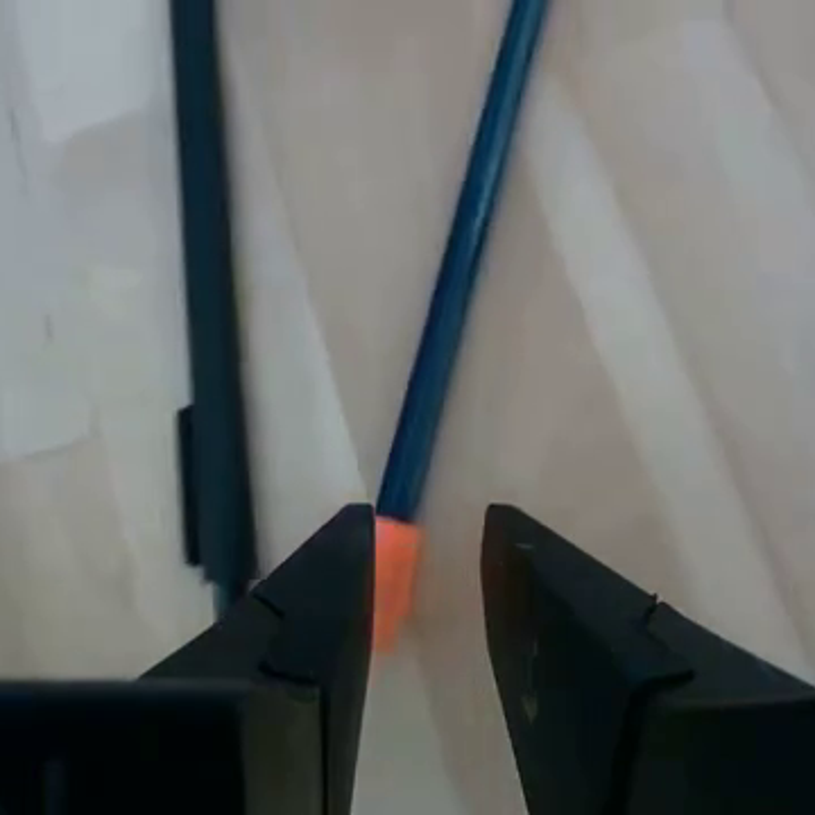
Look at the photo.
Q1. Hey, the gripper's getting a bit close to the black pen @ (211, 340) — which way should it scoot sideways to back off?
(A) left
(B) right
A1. B

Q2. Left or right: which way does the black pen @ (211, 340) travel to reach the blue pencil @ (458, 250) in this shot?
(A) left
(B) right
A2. B

